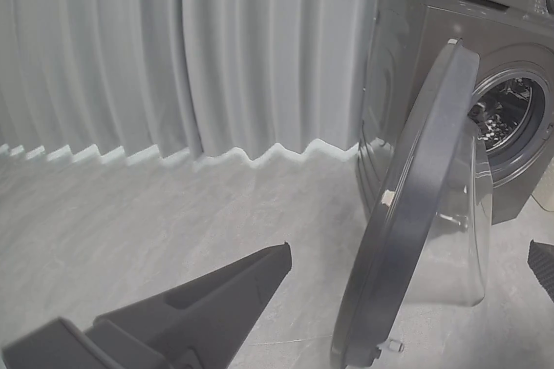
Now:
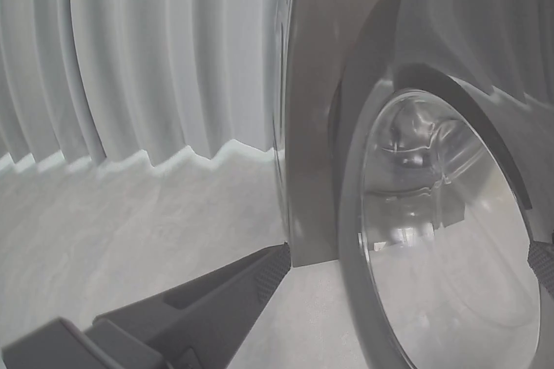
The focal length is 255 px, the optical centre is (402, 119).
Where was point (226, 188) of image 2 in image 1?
[315, 181]
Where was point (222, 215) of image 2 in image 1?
[313, 202]
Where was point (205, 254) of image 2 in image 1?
[300, 233]
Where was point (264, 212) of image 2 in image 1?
[348, 201]
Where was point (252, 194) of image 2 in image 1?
[337, 186]
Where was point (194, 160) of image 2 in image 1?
[284, 156]
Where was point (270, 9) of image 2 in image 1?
[362, 35]
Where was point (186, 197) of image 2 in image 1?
[280, 186]
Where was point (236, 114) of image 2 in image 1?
[324, 120]
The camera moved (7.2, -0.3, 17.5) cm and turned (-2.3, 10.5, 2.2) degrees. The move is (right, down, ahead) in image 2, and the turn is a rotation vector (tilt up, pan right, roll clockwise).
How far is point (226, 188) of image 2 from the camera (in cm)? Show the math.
In image 1: (315, 181)
Lens distortion: too large to triangulate
Estimated depth ≈ 72.9 cm
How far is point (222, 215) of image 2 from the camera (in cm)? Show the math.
In image 1: (313, 202)
Lens distortion: too large to triangulate
Estimated depth ≈ 63.8 cm
